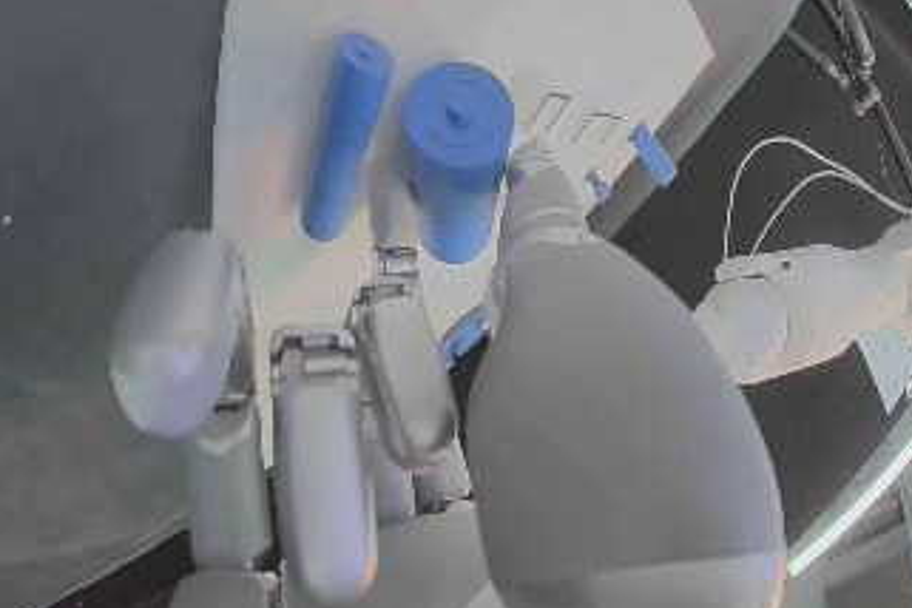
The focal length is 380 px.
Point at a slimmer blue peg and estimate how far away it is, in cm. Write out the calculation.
Pixel: (342, 134)
Endpoints: (315, 240), (371, 37)
Size in pixels = √((371 − 315)² + (240 − 37)²) = 211 px
True size ≈ 4.9 cm
Distance from the camera = focal length × true size / size in pixels = 380 × 4.9 / 211 = 8.8 cm
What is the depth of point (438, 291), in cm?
25.8
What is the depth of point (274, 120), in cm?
8.3
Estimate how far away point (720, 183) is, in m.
0.664
